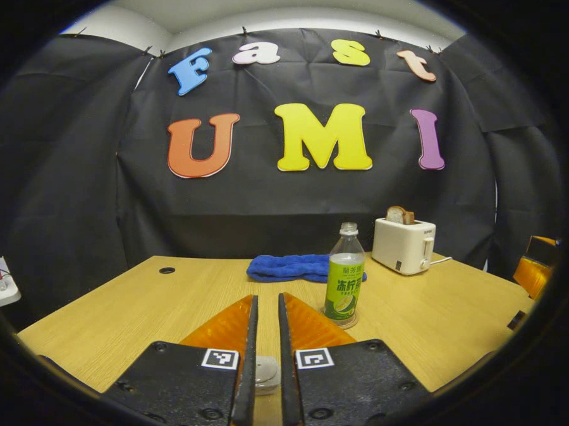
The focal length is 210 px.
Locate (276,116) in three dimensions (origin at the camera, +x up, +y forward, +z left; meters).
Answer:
(0.407, 0.670, 0.022)

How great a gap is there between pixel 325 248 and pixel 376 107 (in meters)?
0.649

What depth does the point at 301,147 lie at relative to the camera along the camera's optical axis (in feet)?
2.190

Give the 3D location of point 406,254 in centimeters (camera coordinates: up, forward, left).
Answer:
(-12.0, 44.9, -32.3)

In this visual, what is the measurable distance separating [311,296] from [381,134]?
657 mm

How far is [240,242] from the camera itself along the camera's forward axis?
2.235ft

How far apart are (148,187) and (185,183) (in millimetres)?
174

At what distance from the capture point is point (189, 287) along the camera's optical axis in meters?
0.446

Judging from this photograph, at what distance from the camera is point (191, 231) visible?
0.682 meters

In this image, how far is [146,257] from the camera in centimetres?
69.2

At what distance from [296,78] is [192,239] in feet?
2.765

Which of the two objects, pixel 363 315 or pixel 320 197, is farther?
pixel 320 197

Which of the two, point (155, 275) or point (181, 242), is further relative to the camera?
point (181, 242)

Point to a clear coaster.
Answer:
(346, 323)

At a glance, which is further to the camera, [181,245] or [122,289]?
[181,245]

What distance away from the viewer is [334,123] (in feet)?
2.136

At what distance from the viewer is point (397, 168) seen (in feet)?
2.070

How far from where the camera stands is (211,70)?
0.682m
